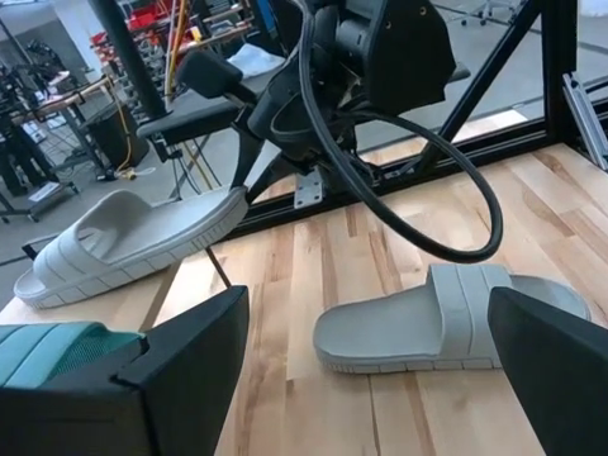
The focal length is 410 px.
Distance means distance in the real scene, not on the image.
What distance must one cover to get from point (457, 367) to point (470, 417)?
1.76 inches

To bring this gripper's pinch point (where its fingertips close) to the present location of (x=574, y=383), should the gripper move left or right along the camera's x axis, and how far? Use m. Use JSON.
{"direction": "right", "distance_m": 0.032}

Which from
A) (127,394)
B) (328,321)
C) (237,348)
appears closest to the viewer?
(127,394)

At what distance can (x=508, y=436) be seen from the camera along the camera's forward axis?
12.21 inches

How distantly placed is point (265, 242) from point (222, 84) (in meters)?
0.362

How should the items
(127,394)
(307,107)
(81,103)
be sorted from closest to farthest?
(127,394) < (307,107) < (81,103)

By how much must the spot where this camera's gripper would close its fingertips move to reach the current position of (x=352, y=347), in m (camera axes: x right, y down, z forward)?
(0.030, 0.097, 0.289)

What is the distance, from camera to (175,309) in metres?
0.617

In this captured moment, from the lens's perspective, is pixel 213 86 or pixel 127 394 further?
pixel 213 86

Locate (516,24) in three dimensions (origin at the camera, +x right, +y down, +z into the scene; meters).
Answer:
(0.293, -0.281, 0.545)

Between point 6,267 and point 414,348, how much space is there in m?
3.511

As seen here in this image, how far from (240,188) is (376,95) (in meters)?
0.163

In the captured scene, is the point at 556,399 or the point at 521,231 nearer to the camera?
the point at 556,399

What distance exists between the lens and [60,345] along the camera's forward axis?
0.269 m

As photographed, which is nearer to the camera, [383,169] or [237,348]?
[237,348]

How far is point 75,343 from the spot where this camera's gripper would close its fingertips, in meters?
0.239

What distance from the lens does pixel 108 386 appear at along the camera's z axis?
0.059m

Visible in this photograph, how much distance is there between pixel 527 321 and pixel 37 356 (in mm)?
280

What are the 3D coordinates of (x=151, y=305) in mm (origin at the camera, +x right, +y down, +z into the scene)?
(-133, 68, 367)

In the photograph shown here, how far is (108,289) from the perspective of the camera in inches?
15.52

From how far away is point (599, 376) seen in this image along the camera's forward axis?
65 mm

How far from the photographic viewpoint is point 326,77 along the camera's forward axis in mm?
318

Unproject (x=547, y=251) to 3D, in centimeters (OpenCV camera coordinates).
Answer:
(28.0, 2.7, 44.9)

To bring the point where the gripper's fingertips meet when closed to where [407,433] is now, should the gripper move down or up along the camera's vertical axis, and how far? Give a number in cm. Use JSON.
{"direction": "down", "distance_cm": 15.6}

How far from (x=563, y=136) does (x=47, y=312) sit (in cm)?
71.9

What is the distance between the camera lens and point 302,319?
1.631 feet

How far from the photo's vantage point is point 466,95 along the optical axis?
1.976 ft
